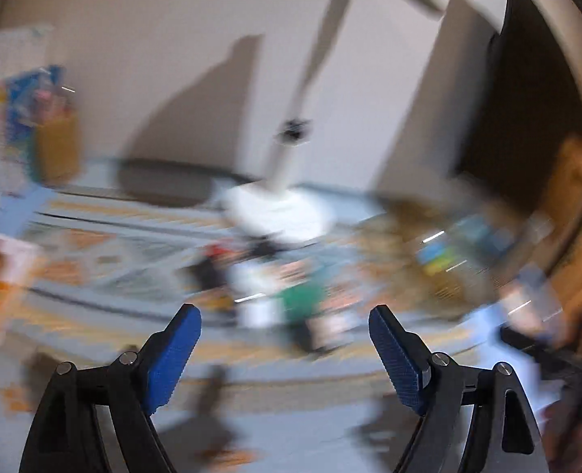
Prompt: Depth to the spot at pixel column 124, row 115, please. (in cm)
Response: 33.0 centimeters

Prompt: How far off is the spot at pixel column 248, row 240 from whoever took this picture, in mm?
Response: 329 millimeters

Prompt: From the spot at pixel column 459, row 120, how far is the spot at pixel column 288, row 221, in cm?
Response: 44.5 centimeters

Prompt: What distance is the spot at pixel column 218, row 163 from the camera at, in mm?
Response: 428 millimeters

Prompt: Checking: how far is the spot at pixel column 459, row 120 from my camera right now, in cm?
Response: 41.4 centimeters

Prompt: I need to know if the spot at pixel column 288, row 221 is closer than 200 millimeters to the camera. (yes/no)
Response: no

